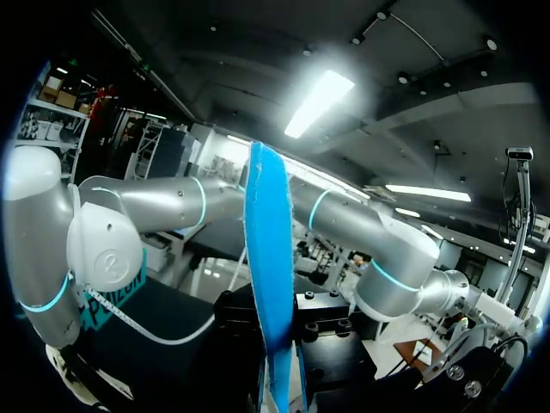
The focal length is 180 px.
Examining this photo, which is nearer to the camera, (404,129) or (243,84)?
(404,129)

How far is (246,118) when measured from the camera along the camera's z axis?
4.349 m

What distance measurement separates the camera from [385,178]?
4.285 metres

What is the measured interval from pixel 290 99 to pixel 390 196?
3.791m

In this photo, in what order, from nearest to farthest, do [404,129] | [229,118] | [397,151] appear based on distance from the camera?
[404,129] → [397,151] → [229,118]

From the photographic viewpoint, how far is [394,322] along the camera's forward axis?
2218mm

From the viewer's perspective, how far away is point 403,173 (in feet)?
11.466

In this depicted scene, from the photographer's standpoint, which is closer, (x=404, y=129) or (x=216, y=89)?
(x=404, y=129)

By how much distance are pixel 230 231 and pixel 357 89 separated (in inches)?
96.04

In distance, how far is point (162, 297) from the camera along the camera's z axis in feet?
1.820

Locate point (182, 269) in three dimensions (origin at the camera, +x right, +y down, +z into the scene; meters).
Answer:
(-0.832, 0.501, 1.342)

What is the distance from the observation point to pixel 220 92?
334.9 centimetres

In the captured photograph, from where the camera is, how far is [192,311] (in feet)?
1.875

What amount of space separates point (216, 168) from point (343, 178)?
3431 millimetres

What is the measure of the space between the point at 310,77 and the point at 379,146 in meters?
1.938

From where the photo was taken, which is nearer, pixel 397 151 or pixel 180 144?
pixel 180 144

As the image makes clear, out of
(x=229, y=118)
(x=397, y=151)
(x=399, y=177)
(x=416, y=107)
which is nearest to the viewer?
(x=416, y=107)

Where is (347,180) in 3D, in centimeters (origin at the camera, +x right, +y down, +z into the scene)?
(182.9, -83.3, 461.8)

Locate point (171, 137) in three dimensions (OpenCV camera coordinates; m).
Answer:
(-1.105, -0.755, 1.506)

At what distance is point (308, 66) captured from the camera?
1.859m

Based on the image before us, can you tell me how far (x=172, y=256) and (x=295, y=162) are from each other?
151.02 inches

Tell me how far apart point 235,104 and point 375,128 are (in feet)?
10.593

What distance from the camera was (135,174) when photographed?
3.047 m
